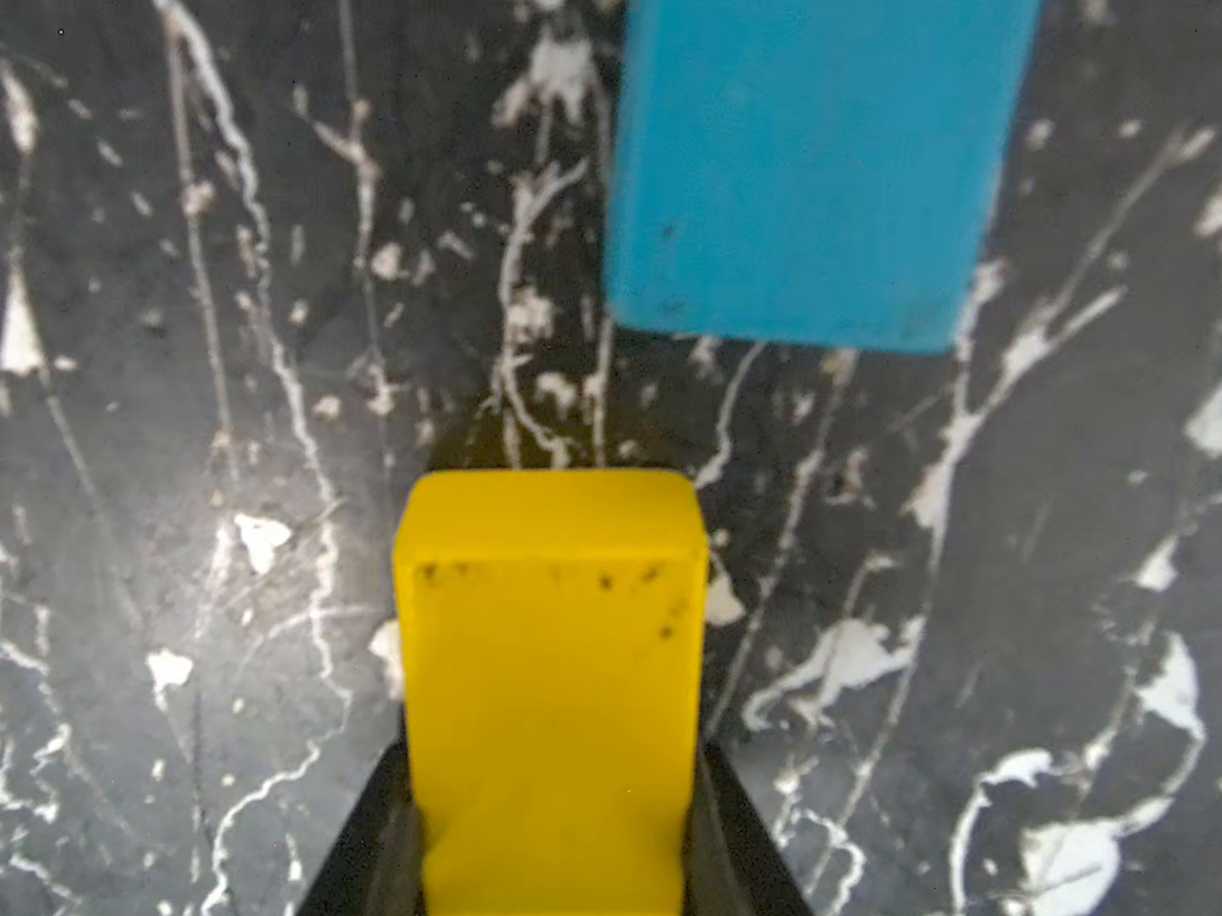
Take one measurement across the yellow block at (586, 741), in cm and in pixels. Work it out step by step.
Physical size ≈ 2.6 cm
Opposite edges: (409, 741), (696, 741)
Apparent size = 696 - 409 = 287 px
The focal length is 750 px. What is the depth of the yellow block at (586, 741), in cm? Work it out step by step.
Depth = focal length × physical size / apparent size = 750 × 2.6 / 287 = 6.8 cm
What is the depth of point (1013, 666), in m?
0.09
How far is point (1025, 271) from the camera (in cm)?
7.4
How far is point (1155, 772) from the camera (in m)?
0.10
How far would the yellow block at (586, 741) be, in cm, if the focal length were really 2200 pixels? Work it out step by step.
Depth = focal length × physical size / apparent size = 2200 × 2.6 / 287 = 19.9 cm
